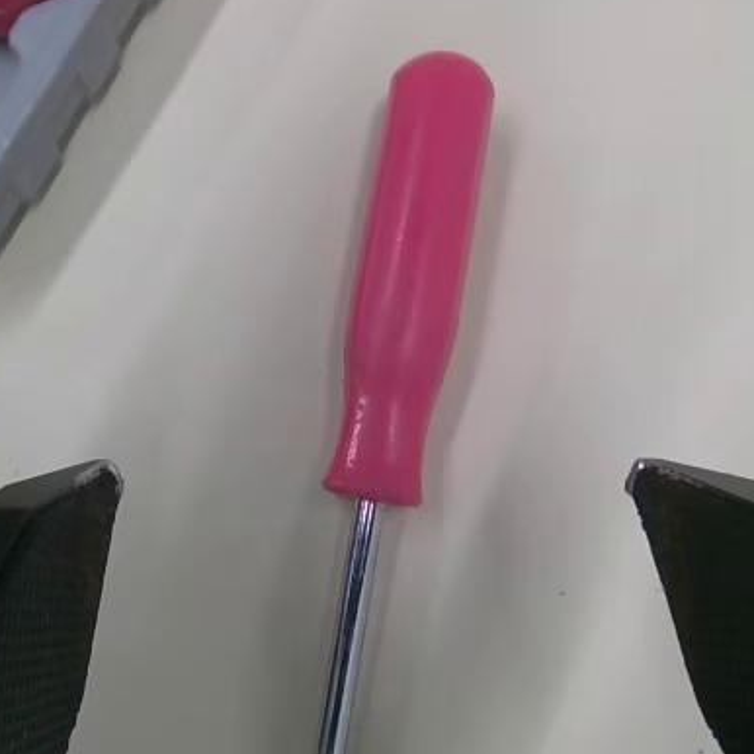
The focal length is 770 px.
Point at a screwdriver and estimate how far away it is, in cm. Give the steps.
Location: (420, 225)
Endpoints: (334, 458), (421, 474)
Apparent size = sqrt((421 - 334)^2 + (474 - 458)^2) = 88 px
Real size ≈ 1.6 cm
Depth = focal length * real size / apparent size = 770 * 1.6 / 88 = 14.0 cm
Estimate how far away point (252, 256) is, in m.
0.158
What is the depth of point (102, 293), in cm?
15.8
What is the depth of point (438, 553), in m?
0.146
